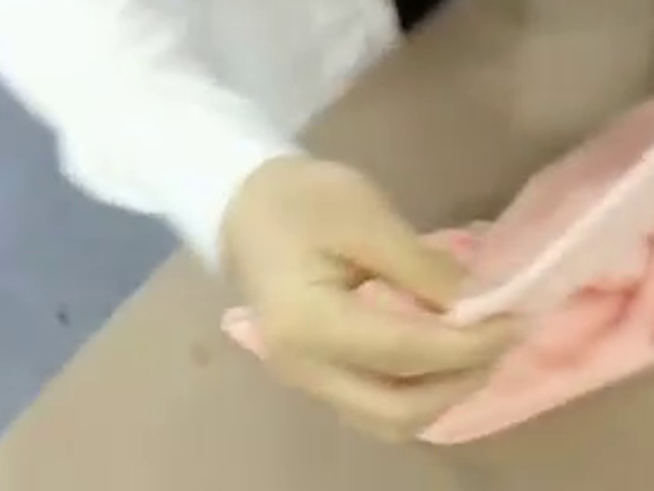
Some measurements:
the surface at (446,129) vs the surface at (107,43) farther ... The surface at (446,129)
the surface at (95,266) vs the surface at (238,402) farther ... The surface at (95,266)
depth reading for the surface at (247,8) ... 70.9 cm
